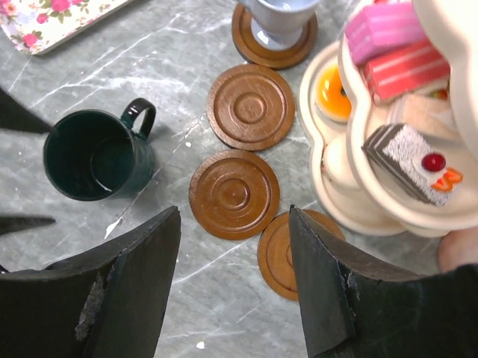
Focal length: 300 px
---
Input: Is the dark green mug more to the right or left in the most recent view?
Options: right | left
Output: left
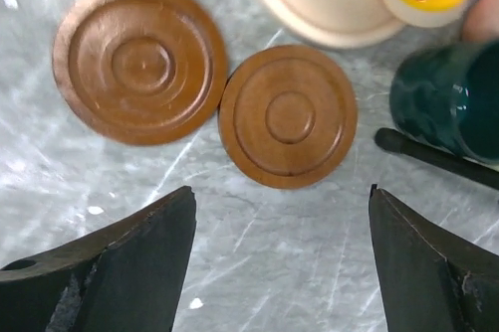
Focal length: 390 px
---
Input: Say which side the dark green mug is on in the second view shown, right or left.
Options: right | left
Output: right
